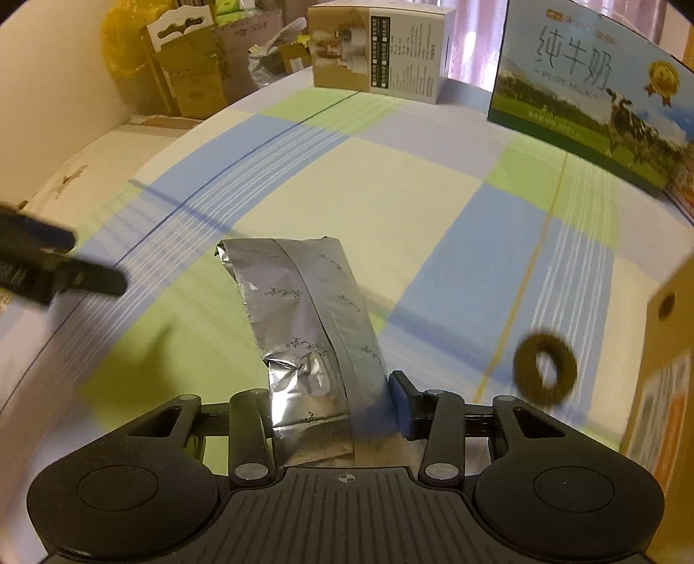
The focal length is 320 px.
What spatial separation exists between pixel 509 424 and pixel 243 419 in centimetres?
6.9

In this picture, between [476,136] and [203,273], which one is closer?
[203,273]

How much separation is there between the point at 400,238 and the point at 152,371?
0.192 m

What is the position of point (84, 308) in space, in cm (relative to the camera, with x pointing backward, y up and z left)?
(-20.1, -0.6, 21.5)

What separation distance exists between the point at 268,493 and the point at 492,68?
1.424m

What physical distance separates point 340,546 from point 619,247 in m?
0.331

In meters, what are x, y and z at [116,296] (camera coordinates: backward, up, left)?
(-0.150, 0.003, 0.130)

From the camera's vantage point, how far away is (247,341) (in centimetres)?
18.7

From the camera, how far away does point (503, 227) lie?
23.5 cm

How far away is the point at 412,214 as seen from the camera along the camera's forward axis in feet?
0.797

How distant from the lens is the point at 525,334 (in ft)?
0.600

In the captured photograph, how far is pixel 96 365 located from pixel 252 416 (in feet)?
0.582

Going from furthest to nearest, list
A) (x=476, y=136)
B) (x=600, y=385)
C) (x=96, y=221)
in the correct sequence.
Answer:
(x=476, y=136) → (x=96, y=221) → (x=600, y=385)

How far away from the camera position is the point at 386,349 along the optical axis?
182 millimetres

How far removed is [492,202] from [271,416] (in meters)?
0.246

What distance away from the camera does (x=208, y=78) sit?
2.572ft

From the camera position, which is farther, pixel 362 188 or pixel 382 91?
pixel 382 91

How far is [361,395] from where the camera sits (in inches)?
4.39

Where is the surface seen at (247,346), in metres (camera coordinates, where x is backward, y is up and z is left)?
(-0.185, -0.027, 0.059)

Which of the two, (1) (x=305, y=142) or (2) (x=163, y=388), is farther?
(1) (x=305, y=142)

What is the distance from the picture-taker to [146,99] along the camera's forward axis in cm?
98.6

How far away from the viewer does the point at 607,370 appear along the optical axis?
16.5cm

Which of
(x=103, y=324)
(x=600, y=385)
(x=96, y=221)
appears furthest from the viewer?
(x=96, y=221)
